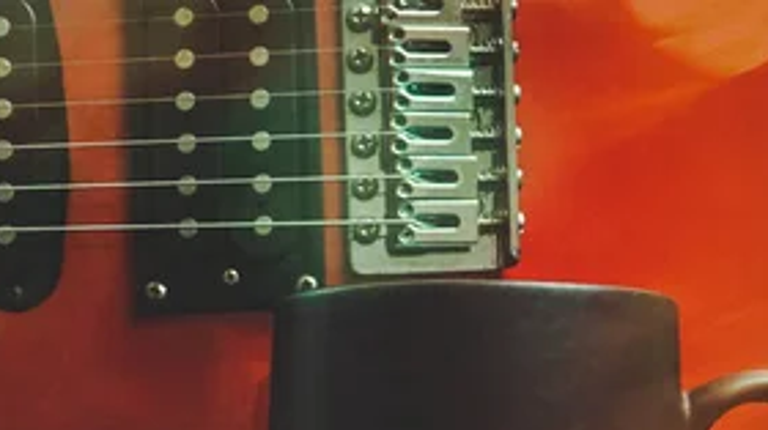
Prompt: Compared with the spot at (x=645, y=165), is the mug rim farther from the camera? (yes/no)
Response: No

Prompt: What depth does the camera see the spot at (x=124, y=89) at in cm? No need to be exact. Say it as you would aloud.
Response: Forty-four centimetres

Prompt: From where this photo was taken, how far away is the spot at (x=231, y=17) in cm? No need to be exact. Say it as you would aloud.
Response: Forty-four centimetres

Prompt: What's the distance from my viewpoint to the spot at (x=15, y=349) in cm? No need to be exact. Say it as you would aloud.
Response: Forty-five centimetres

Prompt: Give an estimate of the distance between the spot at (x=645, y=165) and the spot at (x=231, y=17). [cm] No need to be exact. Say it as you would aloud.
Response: Eleven centimetres

